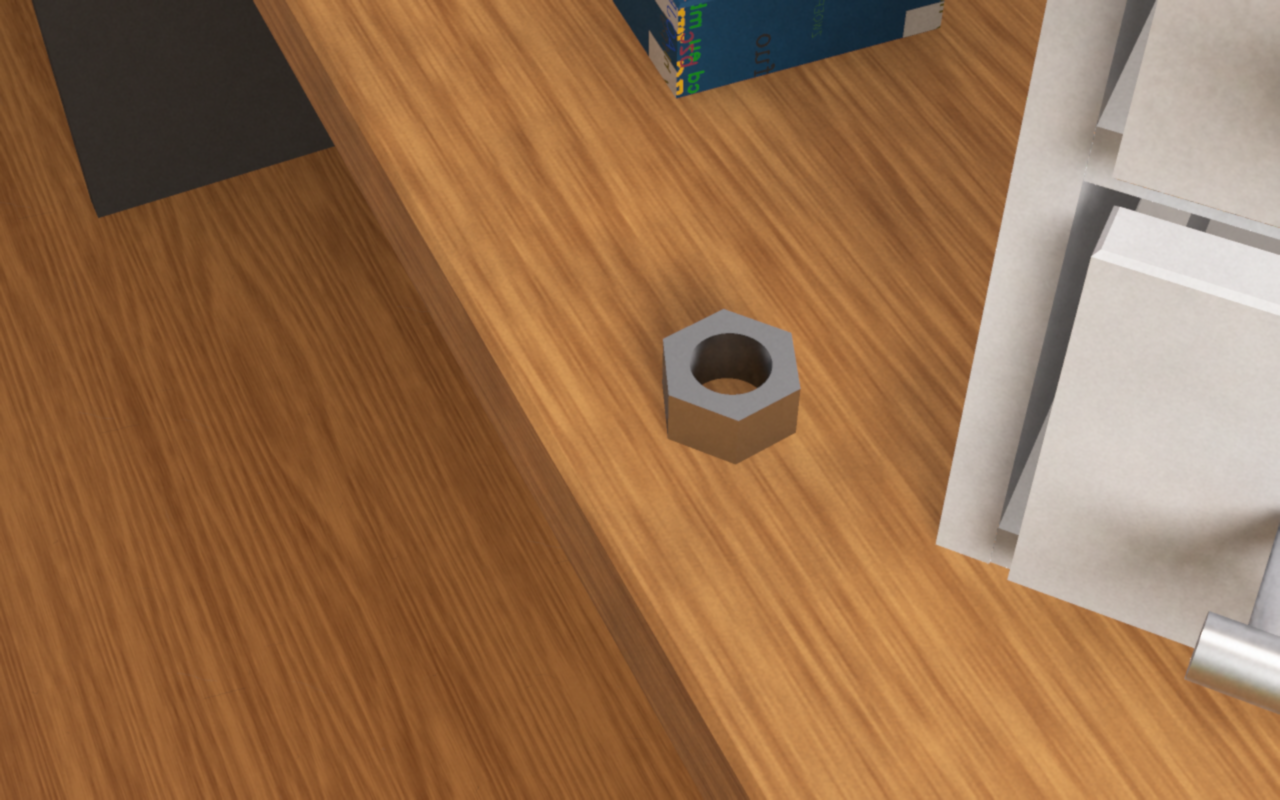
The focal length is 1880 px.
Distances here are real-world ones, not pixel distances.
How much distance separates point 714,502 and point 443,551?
77.5 cm

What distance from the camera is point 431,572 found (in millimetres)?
1114

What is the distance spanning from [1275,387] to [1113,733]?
8.1 cm

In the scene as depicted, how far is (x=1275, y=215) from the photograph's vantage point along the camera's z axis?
25.6cm

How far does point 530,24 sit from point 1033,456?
177 mm

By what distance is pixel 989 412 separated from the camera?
1.066 ft

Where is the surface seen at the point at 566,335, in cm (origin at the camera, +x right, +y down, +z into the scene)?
(-1.5, -1.3, 39.2)

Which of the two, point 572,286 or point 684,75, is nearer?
point 572,286

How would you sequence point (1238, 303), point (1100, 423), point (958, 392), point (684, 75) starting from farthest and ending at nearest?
point (684, 75), point (958, 392), point (1100, 423), point (1238, 303)

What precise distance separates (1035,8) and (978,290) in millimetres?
101

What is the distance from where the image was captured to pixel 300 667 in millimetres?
1070

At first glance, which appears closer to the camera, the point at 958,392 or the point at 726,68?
the point at 958,392

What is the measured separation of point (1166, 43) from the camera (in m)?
0.244

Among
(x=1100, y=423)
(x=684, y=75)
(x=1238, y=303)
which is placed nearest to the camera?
(x=1238, y=303)

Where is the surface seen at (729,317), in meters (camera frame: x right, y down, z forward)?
(0.018, -0.017, 0.377)

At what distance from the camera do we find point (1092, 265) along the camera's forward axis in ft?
0.906

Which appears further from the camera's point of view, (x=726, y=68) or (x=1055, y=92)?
(x=726, y=68)

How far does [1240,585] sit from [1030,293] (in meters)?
0.061

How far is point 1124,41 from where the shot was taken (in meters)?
0.270

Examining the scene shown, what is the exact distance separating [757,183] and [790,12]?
0.143 ft

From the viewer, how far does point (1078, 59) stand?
26.6 centimetres

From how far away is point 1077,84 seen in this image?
269mm

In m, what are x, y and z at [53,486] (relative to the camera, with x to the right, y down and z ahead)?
(-0.360, 0.053, 1.155)
